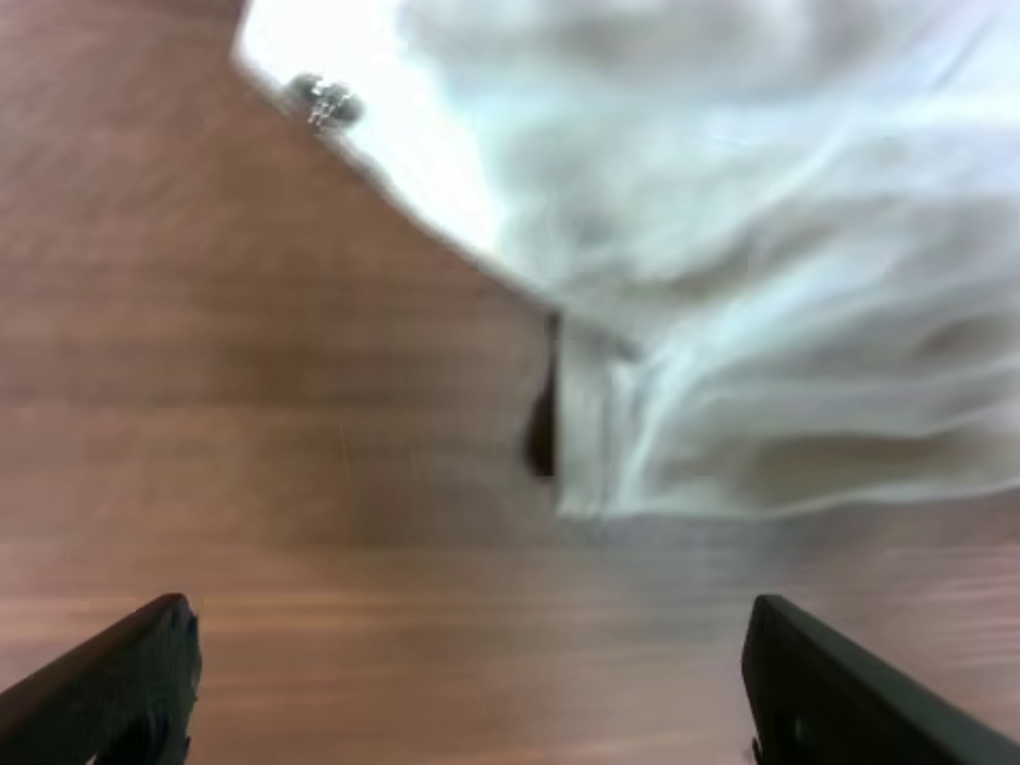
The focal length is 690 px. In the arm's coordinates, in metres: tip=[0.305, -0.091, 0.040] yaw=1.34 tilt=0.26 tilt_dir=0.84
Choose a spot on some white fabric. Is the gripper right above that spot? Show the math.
White fabric: pixel (812, 192)
Spot straight below the gripper: (410, 403)
Error right in the picture ≈ 0.080 m
Error up in the picture ≈ 0.038 m
Picture right, in the arm's axes = (cos(yaw), sin(yaw)) = (cos(1.34), sin(1.34)) = (0.229, 0.973)
Picture up, in the arm's axes = (-sin(yaw), cos(yaw)) = (-0.973, 0.229)
Move = error right × picture right + error up × picture up = 0.080 × (0.229, 0.973) + 0.038 × (-0.973, 0.229) = (-0.019, 0.087) m
Target = tip + move = (0.305, -0.091) + (-0.019, 0.087) = (0.286, -0.004) m
Length of the move = √((-0.019)² + 0.087²) = 0.089 m
Lined up (within 0.02 m)? 0.089 ≥ 0.02, so no
